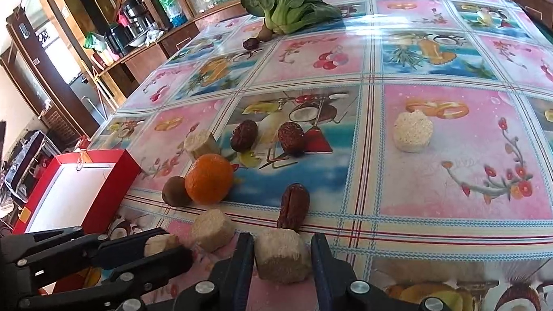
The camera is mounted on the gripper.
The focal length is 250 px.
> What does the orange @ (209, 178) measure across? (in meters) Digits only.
0.028
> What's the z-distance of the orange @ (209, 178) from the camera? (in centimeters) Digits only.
14.5
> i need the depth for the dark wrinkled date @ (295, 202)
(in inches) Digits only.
5.1
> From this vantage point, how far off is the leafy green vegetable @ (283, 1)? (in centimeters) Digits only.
29.7
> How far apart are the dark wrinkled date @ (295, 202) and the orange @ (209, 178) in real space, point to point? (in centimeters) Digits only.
5.4
